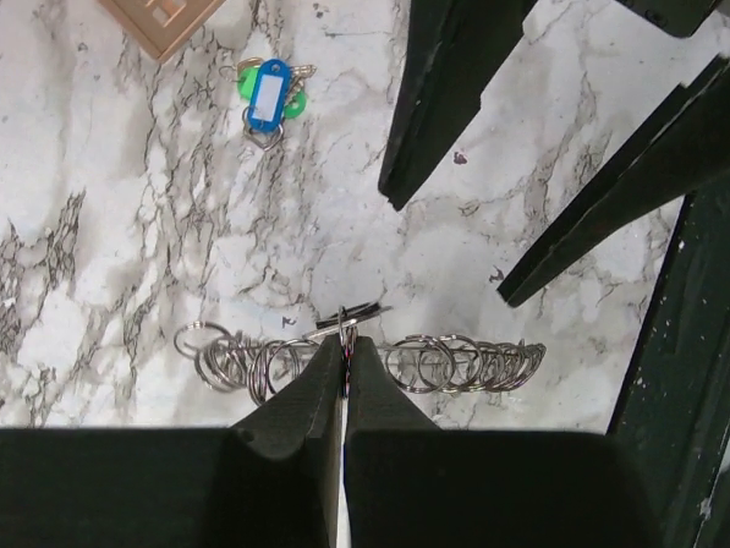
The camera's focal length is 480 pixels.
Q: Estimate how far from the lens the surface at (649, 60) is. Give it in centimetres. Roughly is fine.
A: 30 centimetres.
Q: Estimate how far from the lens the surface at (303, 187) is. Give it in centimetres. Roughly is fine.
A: 32 centimetres.
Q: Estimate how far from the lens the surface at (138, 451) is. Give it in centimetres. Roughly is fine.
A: 3 centimetres.
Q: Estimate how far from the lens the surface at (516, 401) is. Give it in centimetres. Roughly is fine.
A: 29 centimetres.
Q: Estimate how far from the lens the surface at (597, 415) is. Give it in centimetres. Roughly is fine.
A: 28 centimetres.
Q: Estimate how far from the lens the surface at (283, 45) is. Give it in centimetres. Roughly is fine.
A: 33 centimetres.
